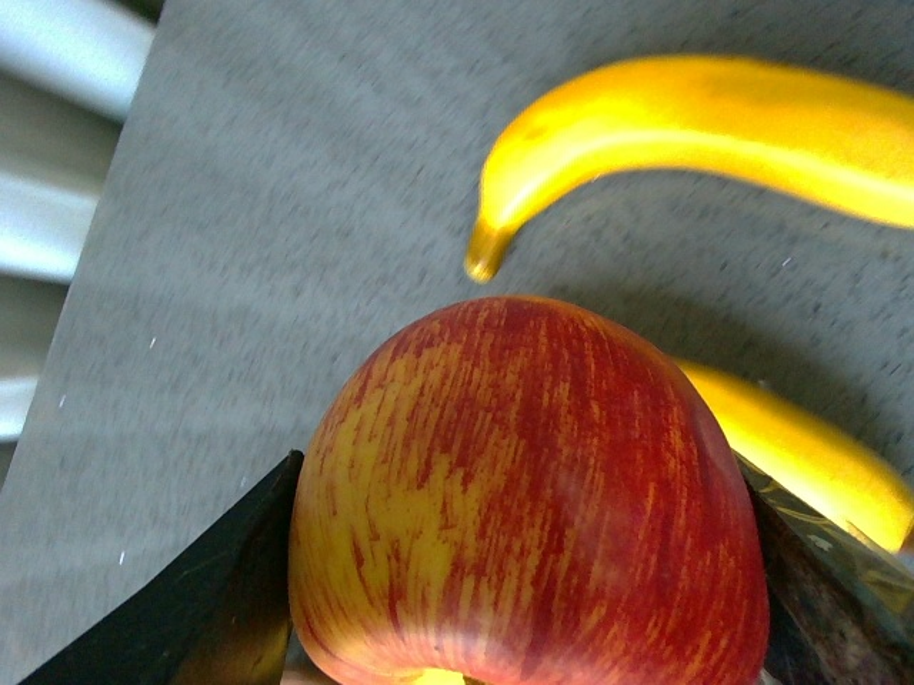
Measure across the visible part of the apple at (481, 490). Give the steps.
Physical span ~ 6.1 cm
Edges: (297, 490), (746, 490)
Span in the image = 746 - 297 = 449 px
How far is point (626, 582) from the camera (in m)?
0.061
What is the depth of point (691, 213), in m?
0.239
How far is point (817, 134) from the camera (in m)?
0.190
